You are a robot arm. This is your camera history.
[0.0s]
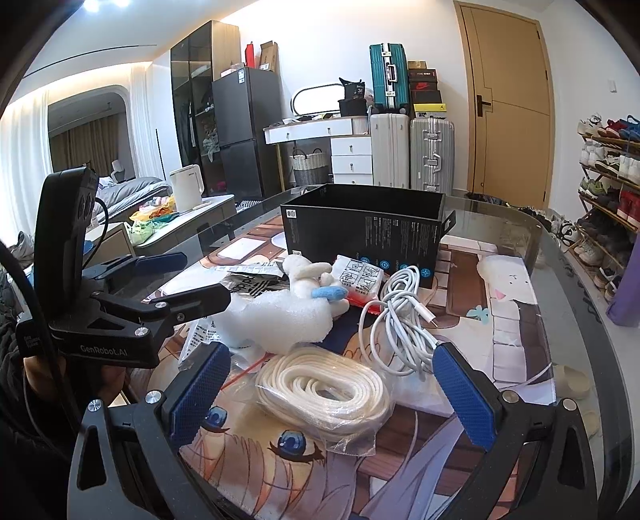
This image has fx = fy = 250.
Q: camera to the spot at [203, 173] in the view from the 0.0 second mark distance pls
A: 2.53 m
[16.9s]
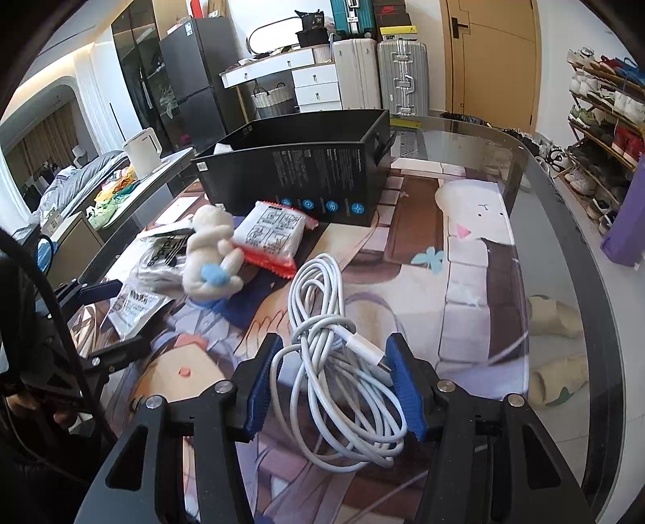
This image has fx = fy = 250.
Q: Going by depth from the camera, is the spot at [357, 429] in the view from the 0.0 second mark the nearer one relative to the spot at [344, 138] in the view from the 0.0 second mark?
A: Yes
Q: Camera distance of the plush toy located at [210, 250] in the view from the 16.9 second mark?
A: 0.15 m
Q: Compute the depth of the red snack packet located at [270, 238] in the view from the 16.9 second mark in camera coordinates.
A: 0.17 m
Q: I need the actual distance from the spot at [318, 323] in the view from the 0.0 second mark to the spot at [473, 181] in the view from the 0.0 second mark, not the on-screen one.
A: 2.49 m
